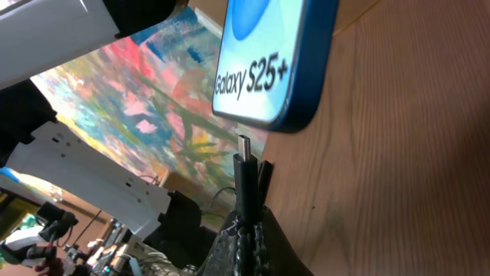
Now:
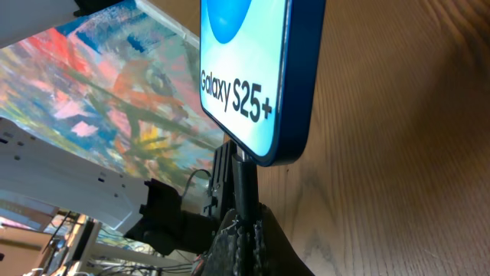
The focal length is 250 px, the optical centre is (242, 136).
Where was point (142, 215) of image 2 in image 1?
[160, 223]
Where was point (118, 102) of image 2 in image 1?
[175, 106]
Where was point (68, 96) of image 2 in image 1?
[136, 97]
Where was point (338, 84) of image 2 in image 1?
[385, 120]
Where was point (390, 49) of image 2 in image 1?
[455, 86]
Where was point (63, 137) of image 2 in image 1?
[129, 131]
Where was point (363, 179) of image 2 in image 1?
[392, 240]
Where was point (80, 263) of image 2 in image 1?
[127, 246]
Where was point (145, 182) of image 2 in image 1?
[168, 193]
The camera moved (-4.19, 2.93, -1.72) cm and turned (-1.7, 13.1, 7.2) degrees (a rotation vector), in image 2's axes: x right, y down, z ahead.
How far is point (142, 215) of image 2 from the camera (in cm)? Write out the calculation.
Same point in image 1: (160, 223)
Lens distortion: small
Without the rotation = (160, 223) rotated by (1.7, -13.1, -7.2) degrees = (105, 238)
Parallax in x = 105 - 142 = -37 px
Pixels from centre = 105 - 242 = -137 px
Depth = (focal length * move right - pixels from centre * move ahead) / parallax = (250 * (-4.19) - (-137) * (-1.72)) / (-37) = (-1047.5 - 235.64) / (-37) = -1283.14 / (-37) = 34.7 cm
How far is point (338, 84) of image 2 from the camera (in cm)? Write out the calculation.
Same point in image 1: (385, 120)
Lens distortion: small
Without the rotation = (385, 120) rotated by (1.7, -13.1, -7.2) degrees = (314, 102)
Parallax in x = 314 - 338 = -24 px
Pixels from centre = 314 - 242 = 72 px
Depth = (focal length * move right - pixels from centre * move ahead) / parallax = (250 * (-4.19) - 72 * (-1.72)) / (-24) = (-1047.5 - (-123.84)) / (-24) = -923.66 / (-24) = 38.5 cm
